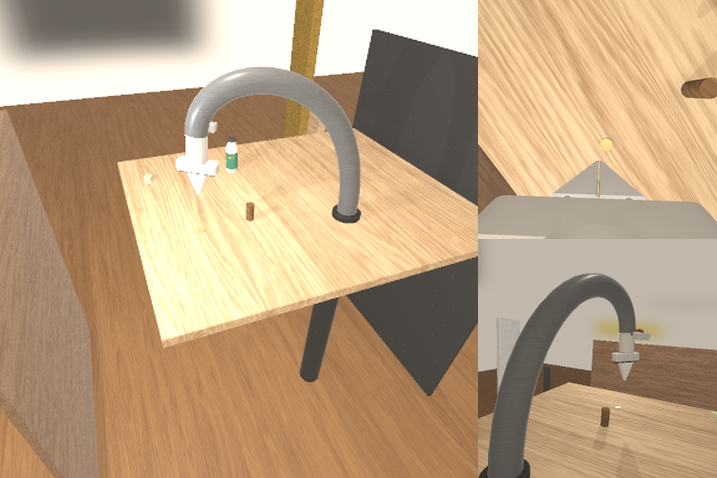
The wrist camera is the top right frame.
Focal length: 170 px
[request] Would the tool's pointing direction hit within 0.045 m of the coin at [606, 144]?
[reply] Yes.
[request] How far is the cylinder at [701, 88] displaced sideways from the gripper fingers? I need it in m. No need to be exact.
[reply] 0.13 to the right
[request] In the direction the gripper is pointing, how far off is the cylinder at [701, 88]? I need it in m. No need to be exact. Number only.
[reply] 0.06
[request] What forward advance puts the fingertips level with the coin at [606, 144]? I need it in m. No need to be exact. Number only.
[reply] 0.12
